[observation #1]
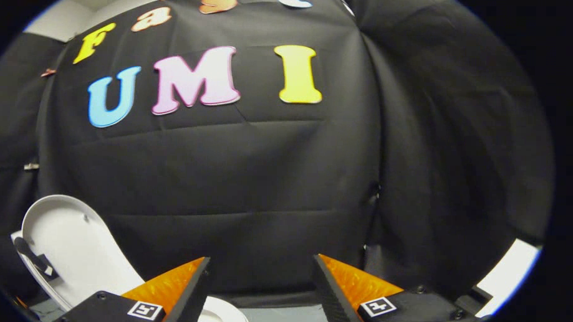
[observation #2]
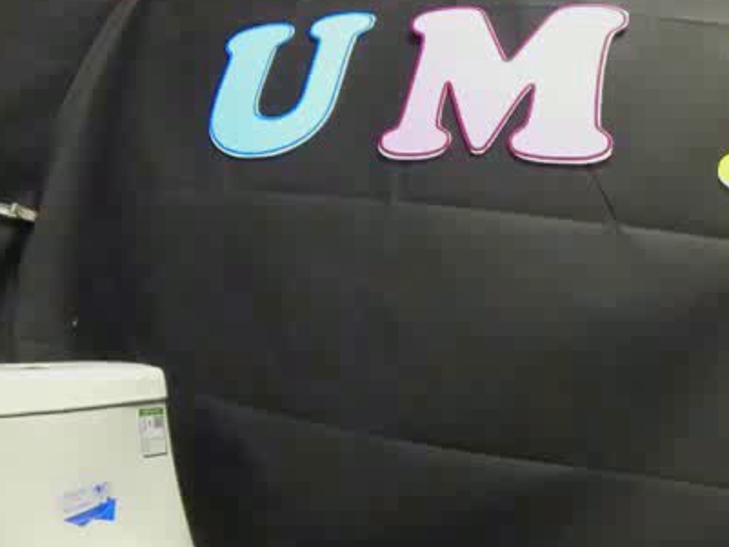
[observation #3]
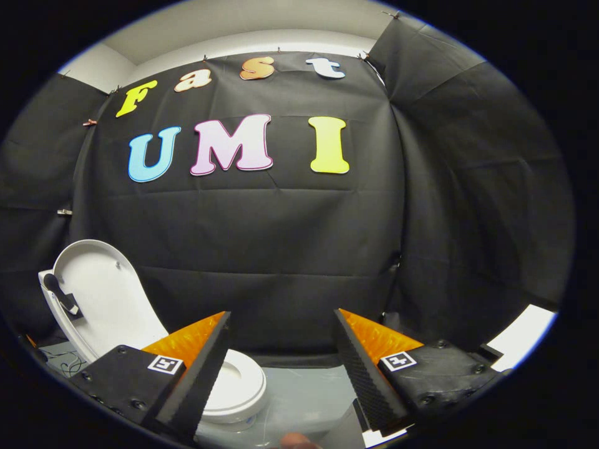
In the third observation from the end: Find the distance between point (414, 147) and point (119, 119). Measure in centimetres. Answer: 127.6
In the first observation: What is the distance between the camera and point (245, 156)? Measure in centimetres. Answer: 75.2
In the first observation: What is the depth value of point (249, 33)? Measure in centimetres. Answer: 80.5
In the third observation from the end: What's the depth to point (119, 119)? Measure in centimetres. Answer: 67.9
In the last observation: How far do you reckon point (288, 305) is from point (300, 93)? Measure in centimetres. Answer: 123.8
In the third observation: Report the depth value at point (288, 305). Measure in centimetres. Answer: 80.3
